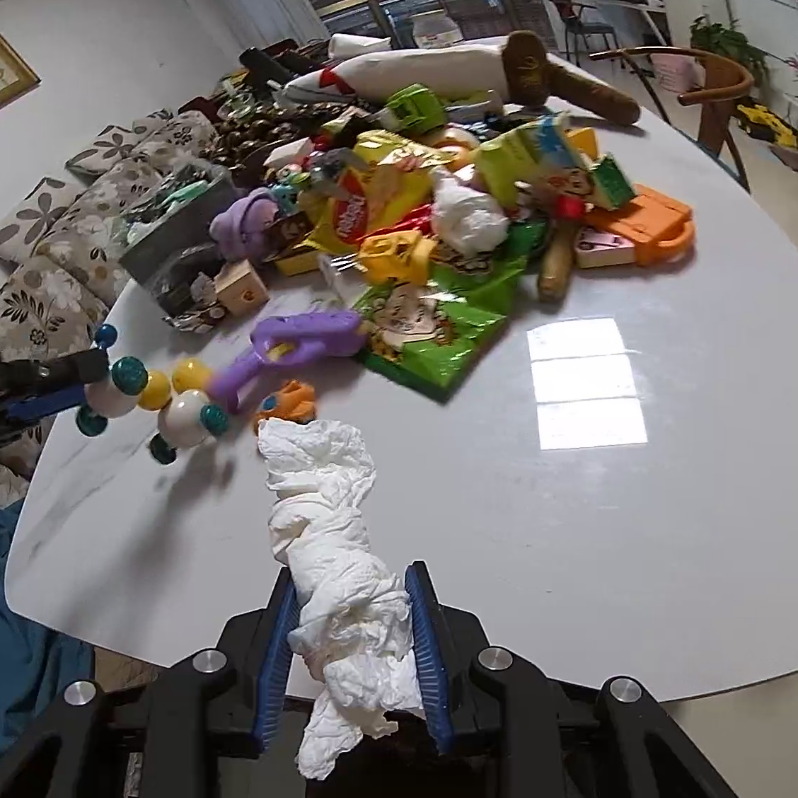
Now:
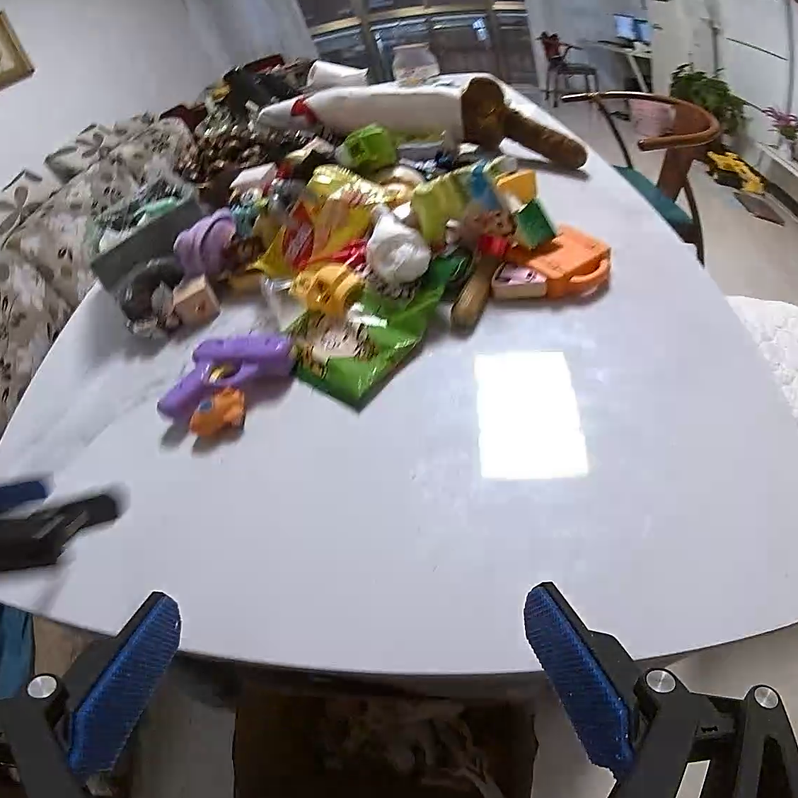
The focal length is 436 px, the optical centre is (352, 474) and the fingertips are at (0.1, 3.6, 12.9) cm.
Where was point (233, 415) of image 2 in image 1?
[301, 411]
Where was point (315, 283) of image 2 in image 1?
[395, 243]
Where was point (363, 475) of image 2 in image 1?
[457, 477]
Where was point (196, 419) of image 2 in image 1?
[259, 418]
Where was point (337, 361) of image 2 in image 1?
[414, 346]
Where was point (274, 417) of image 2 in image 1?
[347, 410]
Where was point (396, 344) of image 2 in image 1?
[480, 323]
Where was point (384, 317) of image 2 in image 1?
[461, 293]
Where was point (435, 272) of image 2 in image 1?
[514, 239]
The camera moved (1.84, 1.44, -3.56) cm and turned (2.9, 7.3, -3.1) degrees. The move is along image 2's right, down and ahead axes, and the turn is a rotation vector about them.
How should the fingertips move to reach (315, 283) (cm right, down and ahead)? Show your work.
Match in image 1: (395, 243)
Lens distortion: too large to triangulate
Depth by eye: about 30.0 cm
Right of the camera: about -2.7 cm
Down from the camera: about -14.1 cm
From the fingertips = (right, down, depth) - fingertips = (-2.7, -14.1, 30.0) - (0.1, 3.6, 12.9) = (-2.8, -17.7, 17.1) cm
If I closed now, would that point be between the fingertips? no
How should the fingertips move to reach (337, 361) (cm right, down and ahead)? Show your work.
Match in image 1: (414, 346)
Lens distortion: too large to triangulate
Depth by eye: about 28.7 cm
Right of the camera: about -1.0 cm
Down from the camera: about -7.6 cm
From the fingertips = (right, down, depth) - fingertips = (-1.0, -7.6, 28.7) - (0.1, 3.6, 12.9) = (-1.1, -11.2, 15.8) cm
If I closed now, would that point be between the fingertips? no
